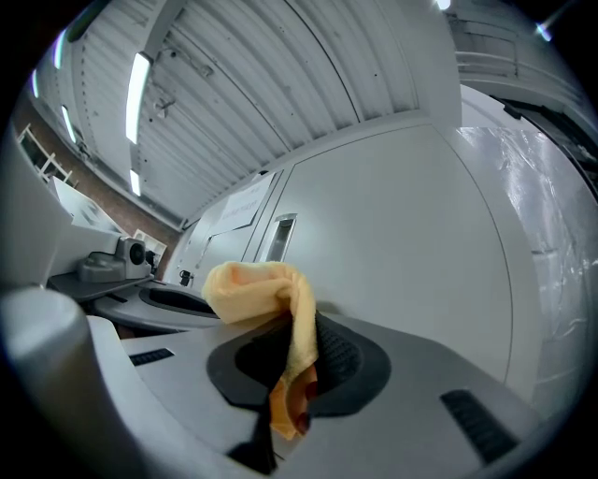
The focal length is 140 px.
Tell me the distance from the viewpoint to the spot at pixel (285, 138). Give it in centimetres. Digits only.
Answer:
123.7
In this picture, how far from the camera is the spot at pixel (324, 123) in centimetres? Digits only.
Answer:
101.9
Say the depth of the spot at pixel (363, 297). Give it in centimetres. Digits only.
Answer:
9.7
What distance separates the spot at pixel (187, 220) from the camera in centimetres? Digits only.
Answer:
407.5
